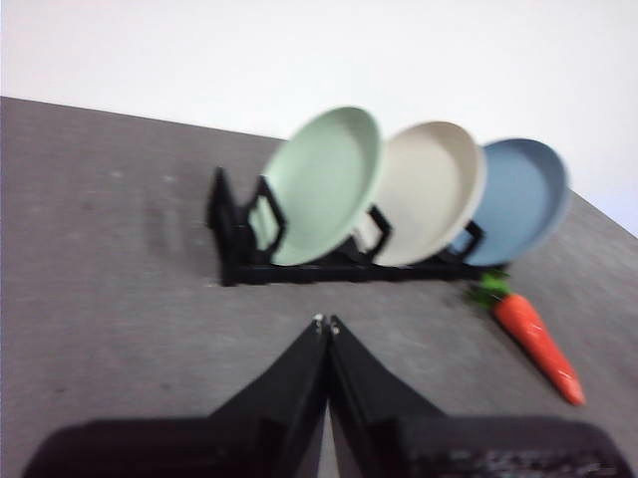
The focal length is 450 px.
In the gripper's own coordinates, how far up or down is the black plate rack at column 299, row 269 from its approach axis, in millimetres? It's 136 mm down.
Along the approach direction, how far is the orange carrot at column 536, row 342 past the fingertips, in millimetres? About 320 mm, forward only.
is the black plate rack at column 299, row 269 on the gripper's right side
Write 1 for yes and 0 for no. 0
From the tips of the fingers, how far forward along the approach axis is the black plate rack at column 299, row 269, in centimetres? 34.6 cm more.
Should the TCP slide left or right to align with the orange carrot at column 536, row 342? Right, that's it.
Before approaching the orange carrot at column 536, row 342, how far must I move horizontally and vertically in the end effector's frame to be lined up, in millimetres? It's 234 mm right and 213 mm down in the gripper's frame.
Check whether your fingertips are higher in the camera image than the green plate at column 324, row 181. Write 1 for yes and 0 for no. 0.
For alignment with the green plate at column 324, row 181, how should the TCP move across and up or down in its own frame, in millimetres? In the gripper's own frame, pointing the fingers straight at the green plate at column 324, row 181 calls for a shift of 2 mm left and 52 mm down.
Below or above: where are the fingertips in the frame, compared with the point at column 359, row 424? In the frame, the fingertips are above the point at column 359, row 424.
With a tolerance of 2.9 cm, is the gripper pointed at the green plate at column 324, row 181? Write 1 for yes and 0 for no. 0
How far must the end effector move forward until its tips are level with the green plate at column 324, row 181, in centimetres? The green plate at column 324, row 181 is 41.2 cm ahead.
